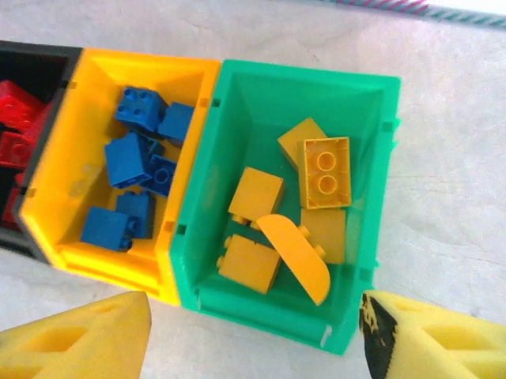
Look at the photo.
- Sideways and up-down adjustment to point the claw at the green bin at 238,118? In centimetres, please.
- 1.1 cm to the left, 1.5 cm up
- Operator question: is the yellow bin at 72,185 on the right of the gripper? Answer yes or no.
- no
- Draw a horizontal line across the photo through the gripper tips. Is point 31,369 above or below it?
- below
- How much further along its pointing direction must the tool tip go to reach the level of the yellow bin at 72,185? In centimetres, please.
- 16.0 cm
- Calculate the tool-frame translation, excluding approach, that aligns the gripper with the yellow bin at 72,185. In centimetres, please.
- 14.7 cm to the left, 3.6 cm down
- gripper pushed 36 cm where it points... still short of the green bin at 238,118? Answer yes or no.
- no
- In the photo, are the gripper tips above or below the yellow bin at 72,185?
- below
